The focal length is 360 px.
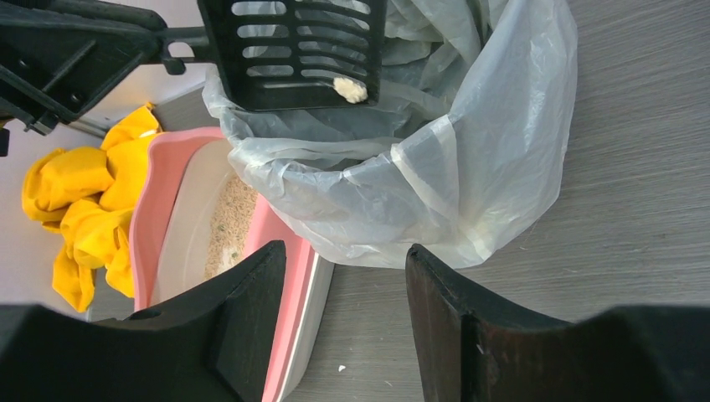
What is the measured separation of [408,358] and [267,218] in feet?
0.758

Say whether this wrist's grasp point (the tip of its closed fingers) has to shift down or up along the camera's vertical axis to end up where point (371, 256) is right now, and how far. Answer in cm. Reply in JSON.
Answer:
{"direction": "down", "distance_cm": 2.4}

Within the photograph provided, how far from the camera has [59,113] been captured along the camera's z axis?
0.240m

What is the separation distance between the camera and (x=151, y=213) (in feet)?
1.683

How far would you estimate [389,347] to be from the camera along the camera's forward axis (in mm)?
436

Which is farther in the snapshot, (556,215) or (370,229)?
(556,215)

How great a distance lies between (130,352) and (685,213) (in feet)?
1.458

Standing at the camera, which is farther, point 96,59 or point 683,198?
point 683,198

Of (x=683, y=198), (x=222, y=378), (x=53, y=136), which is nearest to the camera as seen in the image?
(x=222, y=378)

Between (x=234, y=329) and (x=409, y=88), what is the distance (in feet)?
1.030

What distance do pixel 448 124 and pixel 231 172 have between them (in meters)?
0.480

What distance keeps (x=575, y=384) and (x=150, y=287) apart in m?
0.580

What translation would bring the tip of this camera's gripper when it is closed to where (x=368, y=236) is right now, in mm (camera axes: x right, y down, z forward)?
(16, 4, 111)

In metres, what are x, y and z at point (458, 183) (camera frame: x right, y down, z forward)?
(0.064, -0.013, 0.215)

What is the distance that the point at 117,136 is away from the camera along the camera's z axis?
0.785 meters

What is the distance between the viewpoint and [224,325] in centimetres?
7.8

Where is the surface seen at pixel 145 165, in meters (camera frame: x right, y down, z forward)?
(-0.401, -0.078, 0.704)

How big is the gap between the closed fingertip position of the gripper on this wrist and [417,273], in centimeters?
3.8

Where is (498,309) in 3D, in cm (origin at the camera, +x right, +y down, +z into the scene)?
(3.2, 2.3, 7.9)

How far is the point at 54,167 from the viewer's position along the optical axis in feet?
2.350

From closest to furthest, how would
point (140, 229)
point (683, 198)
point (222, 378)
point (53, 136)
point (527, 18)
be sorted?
point (222, 378)
point (527, 18)
point (683, 198)
point (140, 229)
point (53, 136)

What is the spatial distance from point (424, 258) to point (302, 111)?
0.718 feet

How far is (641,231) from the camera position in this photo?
34.5 centimetres

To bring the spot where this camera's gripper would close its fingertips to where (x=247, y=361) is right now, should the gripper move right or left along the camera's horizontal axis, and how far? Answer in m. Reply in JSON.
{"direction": "left", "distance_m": 0.025}

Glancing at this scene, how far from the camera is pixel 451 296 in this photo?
88 mm

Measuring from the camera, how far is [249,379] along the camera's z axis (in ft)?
0.322
